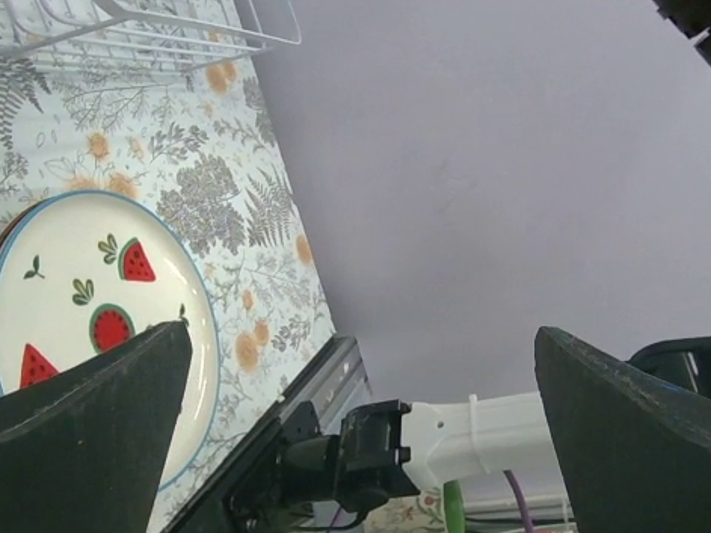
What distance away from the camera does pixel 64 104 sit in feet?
1.418

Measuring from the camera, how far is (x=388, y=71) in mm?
749

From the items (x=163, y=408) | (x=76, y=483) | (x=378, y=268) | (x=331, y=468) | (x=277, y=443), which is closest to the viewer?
(x=76, y=483)

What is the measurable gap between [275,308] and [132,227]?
25.1cm

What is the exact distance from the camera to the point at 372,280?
821 millimetres

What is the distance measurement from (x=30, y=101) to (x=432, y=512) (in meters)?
0.615

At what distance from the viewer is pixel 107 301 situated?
16.00 inches

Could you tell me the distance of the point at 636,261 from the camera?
0.718 m

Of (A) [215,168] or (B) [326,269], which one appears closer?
(A) [215,168]

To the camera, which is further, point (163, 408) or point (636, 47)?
point (636, 47)

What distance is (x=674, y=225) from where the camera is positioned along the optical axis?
69.6cm

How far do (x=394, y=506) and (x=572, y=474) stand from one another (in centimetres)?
68.1

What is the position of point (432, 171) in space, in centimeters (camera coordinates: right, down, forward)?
(9.9, -12.2, 76.2)

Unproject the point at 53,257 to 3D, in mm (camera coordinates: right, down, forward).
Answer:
(-188, -6, 370)

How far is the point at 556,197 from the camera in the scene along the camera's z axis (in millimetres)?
727

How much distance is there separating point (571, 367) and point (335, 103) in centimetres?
69.7

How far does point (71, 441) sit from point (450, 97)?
705mm

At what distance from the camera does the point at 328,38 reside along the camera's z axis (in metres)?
0.760

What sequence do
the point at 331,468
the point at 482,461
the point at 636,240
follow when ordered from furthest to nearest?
the point at 636,240, the point at 331,468, the point at 482,461

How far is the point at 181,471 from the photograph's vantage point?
41.6 cm

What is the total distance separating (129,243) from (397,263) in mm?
430

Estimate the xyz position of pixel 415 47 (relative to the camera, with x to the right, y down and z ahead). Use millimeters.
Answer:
(75, -272, 734)

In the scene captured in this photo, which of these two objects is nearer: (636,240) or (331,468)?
(331,468)
